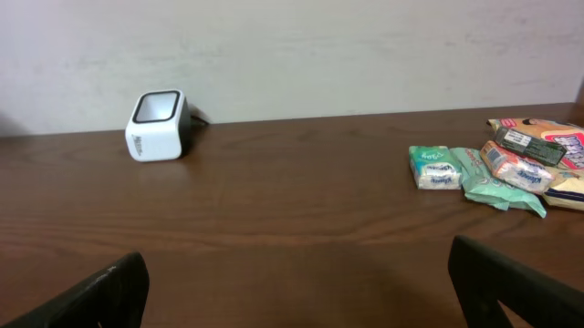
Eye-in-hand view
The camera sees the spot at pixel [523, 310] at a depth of 6.2 cm.
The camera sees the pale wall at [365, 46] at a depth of 51.6 cm.
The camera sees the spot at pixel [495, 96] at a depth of 57.0 cm.
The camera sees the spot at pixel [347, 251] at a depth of 31.0 cm.
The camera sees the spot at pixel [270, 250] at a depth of 31.9 cm.
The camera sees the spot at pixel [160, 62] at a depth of 53.2 cm.
